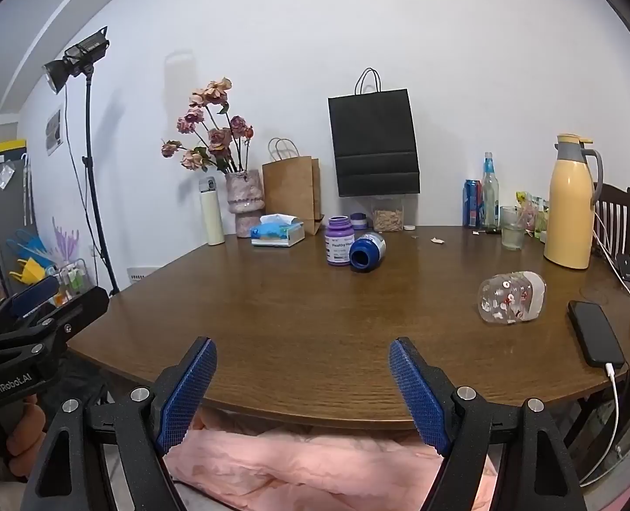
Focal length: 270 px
Quick one: depth of point (482,139) (centimeters)?
Answer:
The depth is 73.9 centimeters.
Let me know the depth of point (143,306). (in centimeters)
Answer:
I'd estimate 44.9 centimeters.
Guess how far point (259,160) is from the lens. (in centimeters)
Answer:
Depth: 94.1 centimeters.
Depth difference? point (437,229) vs. point (495,353). (in centimeters)
Answer:
57.9 centimeters.
Camera-wise, point (222,324) or point (426,453), which is closer?
Answer:
Point (426,453) is nearer the lens.
I'd like to know the distance between point (482,139) and point (143,306). (in centimeters)
Answer:
109.5 centimeters
